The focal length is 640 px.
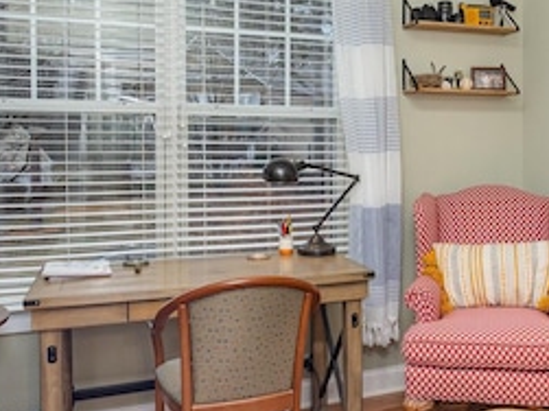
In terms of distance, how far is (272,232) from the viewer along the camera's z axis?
10.4 feet

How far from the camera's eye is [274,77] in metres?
3.12

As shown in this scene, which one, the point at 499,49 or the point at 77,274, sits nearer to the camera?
the point at 77,274

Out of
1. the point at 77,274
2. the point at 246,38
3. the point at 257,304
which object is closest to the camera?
the point at 257,304

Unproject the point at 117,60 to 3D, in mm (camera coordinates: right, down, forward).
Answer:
(-679, -658, 2944)

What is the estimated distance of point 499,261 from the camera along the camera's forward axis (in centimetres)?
282

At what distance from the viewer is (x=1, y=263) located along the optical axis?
293 cm

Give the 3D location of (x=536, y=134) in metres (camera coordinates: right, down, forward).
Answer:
(1.43, -0.38, 3.25)

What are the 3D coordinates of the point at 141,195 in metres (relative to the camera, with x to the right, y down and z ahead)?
(-0.57, -0.06, 3.01)

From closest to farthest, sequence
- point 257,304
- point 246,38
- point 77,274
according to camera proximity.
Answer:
point 257,304, point 77,274, point 246,38

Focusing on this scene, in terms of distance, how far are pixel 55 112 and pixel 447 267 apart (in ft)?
6.09

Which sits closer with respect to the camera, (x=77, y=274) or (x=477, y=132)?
(x=77, y=274)

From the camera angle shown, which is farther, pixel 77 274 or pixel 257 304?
pixel 77 274

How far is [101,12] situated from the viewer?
2.92 m

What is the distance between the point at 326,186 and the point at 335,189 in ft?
0.15

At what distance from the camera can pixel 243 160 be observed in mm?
3117

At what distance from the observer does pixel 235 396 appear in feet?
7.18

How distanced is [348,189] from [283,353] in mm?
1098

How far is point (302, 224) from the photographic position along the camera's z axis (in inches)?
127

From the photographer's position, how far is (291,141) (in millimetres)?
3172

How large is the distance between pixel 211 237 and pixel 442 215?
3.64 feet

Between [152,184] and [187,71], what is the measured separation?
0.54 meters

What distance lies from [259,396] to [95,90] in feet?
5.05
